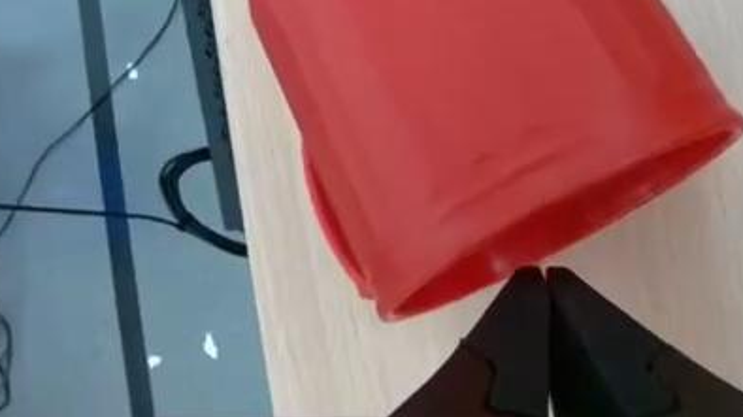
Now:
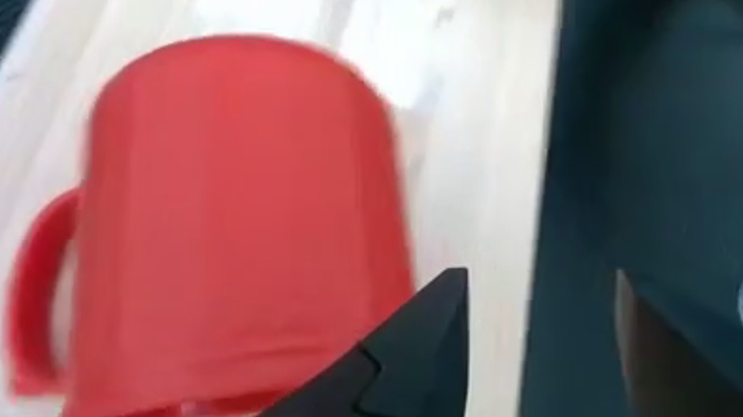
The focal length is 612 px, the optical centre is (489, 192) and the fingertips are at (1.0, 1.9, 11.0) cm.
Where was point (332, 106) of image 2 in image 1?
out of view
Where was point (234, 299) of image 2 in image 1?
[461, 127]
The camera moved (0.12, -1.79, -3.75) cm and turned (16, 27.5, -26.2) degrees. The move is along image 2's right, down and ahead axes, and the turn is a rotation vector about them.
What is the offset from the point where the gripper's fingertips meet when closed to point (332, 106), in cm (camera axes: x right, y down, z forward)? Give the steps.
Same point in image 1: out of view, so can't triangulate
Estimated depth ≈ 15.5 cm
Right of the camera = (x - centre x) · depth / focal length = (332 - 489) · 15.5 / 612 = -4.0 cm
Down from the camera = (y - centre y) · depth / focal length = (106 - 192) · 15.5 / 612 = -2.2 cm
From the fingertips = (right, down, depth) - fingertips = (-4.0, -2.2, 15.5) - (1.0, 1.9, 11.0) = (-5.0, -4.1, 4.5) cm
Between the fingers? no
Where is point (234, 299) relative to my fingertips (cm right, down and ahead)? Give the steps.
Same point in image 1: (461, 127)
Lens distortion: small
With the camera's turn undone = (461, 127) rotated by (-16, -27.5, 26.2) degrees = (139, 218)
Disparity in x = 139 - 234 = -95 px
Pixels from centre = 139 - 489 = -350 px
Depth = (focal length · move right - pixels from centre · move ahead) / disparity = (612 · 0.12 - (-350) · (-3.75)) / (-95) = (73.44 - 1312.5) / (-95) = -1239.06 / (-95) = 13.0 cm
Right of the camera = (x - centre x) · depth / focal length = (234 - 489) · 13.0 / 612 = -5.4 cm
Down from the camera = (y - centre y) · depth / focal length = (299 - 192) · 13.0 / 612 = 2.3 cm
From the fingertips = (right, down, depth) - fingertips = (-5.4, 2.3, 13.0) - (1.0, 1.9, 11.0) = (-6.4, 0.4, 2.0) cm
Between the fingers? no
